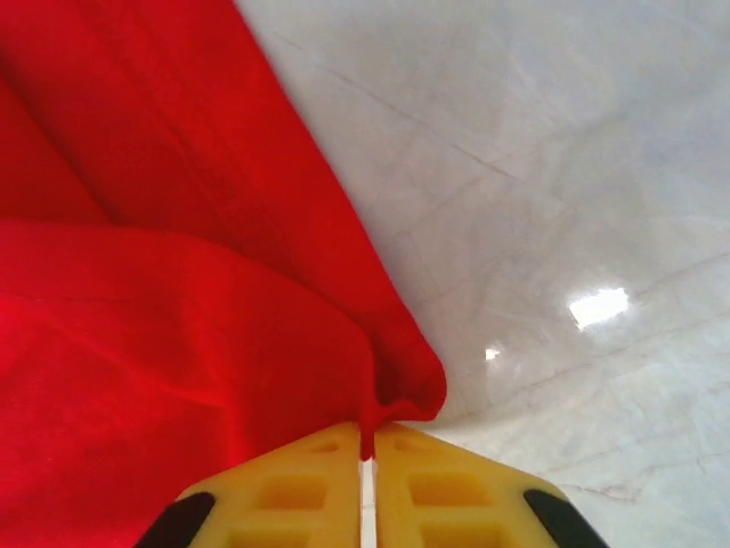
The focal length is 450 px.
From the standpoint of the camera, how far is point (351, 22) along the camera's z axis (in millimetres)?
68

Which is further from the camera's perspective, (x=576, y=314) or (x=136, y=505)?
(x=136, y=505)

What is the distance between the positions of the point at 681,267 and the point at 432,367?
4.7 cm

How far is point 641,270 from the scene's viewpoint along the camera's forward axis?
78mm

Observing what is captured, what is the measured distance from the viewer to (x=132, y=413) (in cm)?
9.7

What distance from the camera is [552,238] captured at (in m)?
0.078

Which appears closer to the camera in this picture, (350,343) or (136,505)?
(350,343)

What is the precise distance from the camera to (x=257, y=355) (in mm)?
86

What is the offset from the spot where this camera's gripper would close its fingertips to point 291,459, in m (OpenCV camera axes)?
(-0.013, -0.005, -0.020)

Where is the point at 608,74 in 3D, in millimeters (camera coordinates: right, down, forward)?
(38, -30, 67)

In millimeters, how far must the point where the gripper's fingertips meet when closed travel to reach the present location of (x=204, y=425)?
35

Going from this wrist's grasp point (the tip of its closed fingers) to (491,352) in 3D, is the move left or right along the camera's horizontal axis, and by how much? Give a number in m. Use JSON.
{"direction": "right", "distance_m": 0.024}

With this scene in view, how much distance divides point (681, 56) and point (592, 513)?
3.68 inches

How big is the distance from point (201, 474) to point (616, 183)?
102 mm

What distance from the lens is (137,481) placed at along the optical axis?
0.103m

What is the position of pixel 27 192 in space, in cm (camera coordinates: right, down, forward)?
(-6.0, -1.5, 8.0)

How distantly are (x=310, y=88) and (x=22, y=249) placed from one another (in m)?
0.062

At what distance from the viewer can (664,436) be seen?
0.091 metres

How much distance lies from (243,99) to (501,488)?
71mm

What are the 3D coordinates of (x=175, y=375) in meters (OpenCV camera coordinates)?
(-0.038, 0.020, 0.091)

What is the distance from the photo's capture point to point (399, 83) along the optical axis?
7.1 centimetres

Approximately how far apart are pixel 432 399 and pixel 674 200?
0.055 m

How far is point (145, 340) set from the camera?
0.088 metres

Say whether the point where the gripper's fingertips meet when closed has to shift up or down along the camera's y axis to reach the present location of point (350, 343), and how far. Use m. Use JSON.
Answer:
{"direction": "up", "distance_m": 0.022}
